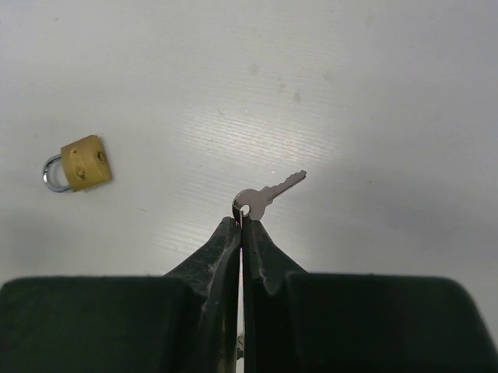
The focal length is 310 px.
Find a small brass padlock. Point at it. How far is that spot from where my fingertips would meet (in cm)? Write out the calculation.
Where the fingertips would meet: pixel (241, 222), depth ≈ 14.9 cm
Small brass padlock: pixel (83, 159), depth ≈ 29.4 cm
Forward = object depth - fingertip depth = 29.4 - 14.9 = 14.5 cm
Right of the fingertips ≈ -15.6 cm
Down from the fingertips ≈ -4.2 cm
Total distance = √(forward² + right² + down²) = √(14.5² + (-15.6)² + (-4.2)²) = 21.7 cm
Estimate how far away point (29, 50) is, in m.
0.321
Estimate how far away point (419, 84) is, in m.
0.242
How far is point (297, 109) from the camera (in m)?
0.264
